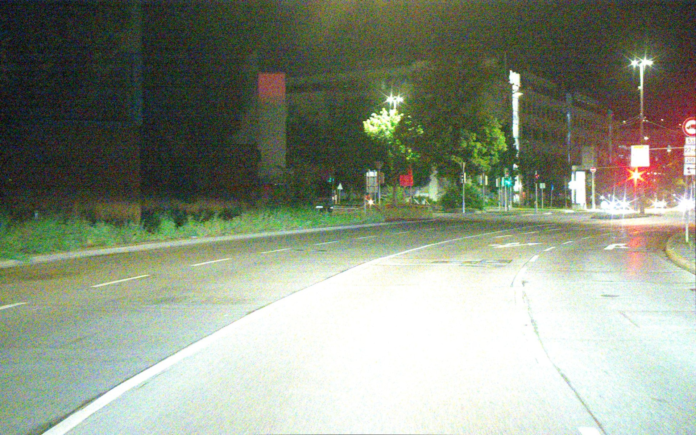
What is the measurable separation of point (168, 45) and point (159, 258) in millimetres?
29228

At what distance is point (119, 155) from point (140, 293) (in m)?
30.7

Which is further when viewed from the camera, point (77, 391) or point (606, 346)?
point (606, 346)

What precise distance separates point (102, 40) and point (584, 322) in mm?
24326

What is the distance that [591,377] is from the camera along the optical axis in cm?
1055

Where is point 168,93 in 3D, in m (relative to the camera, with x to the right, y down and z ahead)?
(-8.02, -5.36, 56.15)

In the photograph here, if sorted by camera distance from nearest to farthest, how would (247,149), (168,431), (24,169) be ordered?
1. (168,431)
2. (24,169)
3. (247,149)

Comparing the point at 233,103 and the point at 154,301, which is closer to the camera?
the point at 154,301

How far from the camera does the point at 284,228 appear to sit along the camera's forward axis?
47003mm

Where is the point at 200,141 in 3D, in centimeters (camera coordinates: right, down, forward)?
(-693, -341, 5915)

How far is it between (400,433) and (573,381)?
2.81m

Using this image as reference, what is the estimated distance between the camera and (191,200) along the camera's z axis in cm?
6817

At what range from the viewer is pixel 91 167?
1887 inches

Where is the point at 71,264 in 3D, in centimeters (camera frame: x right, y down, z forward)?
(-563, 105, 2548)

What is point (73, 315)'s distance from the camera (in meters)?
15.3

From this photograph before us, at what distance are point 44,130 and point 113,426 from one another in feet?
131

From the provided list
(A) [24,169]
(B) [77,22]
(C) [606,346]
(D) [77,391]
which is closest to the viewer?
(D) [77,391]

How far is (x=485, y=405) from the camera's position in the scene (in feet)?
30.2

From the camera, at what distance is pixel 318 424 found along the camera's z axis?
8307mm

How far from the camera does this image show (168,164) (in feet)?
182

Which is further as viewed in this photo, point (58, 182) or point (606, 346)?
point (58, 182)

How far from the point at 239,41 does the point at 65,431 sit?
51.9m

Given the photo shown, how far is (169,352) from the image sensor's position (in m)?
11.8
